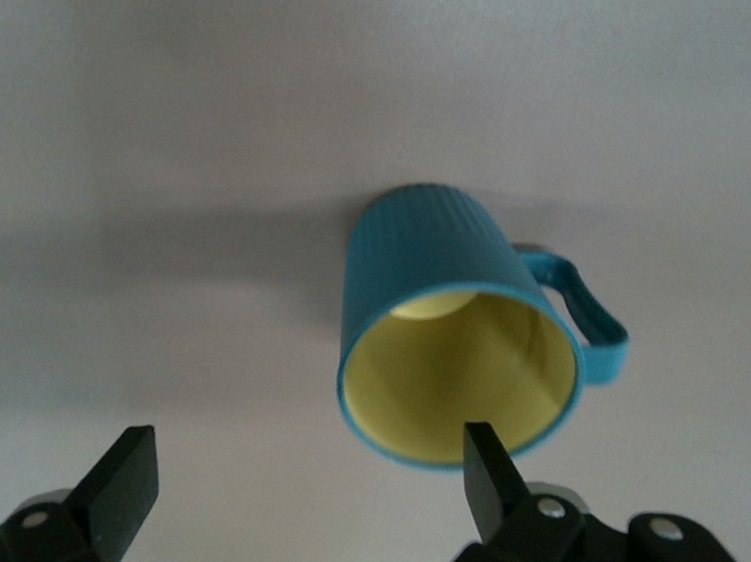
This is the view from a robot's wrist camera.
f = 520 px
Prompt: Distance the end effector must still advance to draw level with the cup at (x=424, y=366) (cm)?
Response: 7.4 cm

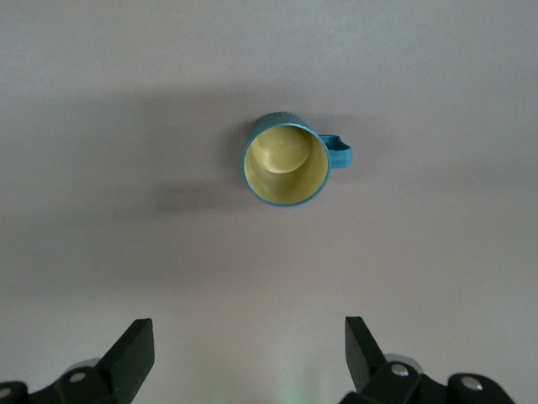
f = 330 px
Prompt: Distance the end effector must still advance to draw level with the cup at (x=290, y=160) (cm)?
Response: 24.3 cm

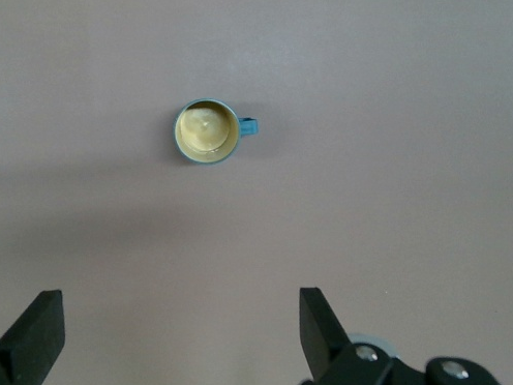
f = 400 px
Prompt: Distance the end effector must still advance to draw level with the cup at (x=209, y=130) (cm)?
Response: 41.2 cm

